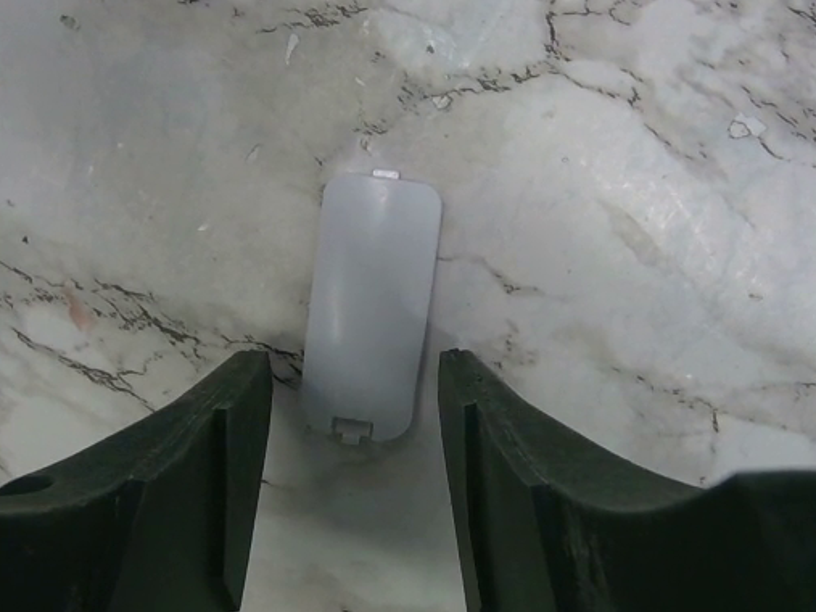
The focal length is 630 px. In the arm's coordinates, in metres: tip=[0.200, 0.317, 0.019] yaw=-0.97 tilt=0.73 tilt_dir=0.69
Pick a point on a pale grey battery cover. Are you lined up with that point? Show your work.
Pale grey battery cover: at (380, 223)
Spot straight below the gripper: (354, 363)
Offset right in the picture ≈ 0.006 m
Offset up in the picture ≈ 0.033 m
Picture right, in the arm's axes = (cos(yaw), sin(yaw)) = (cos(-0.97), sin(-0.97)) = (0.565, -0.825)
Picture up, in the arm's axes = (-sin(yaw), cos(yaw)) = (0.825, 0.565)
Move = offset right × picture right + offset up × picture up = 0.006 × (0.565, -0.825) + 0.033 × (0.825, 0.565) = (0.031, 0.014) m
Goal = tip + move = (0.200, 0.317) + (0.031, 0.014) = (0.231, 0.331) m
Distance to move = √(0.031² + 0.014²) = 0.034 m
Lined up (within 0.02 m)? 0.034 ≥ 0.02, so no
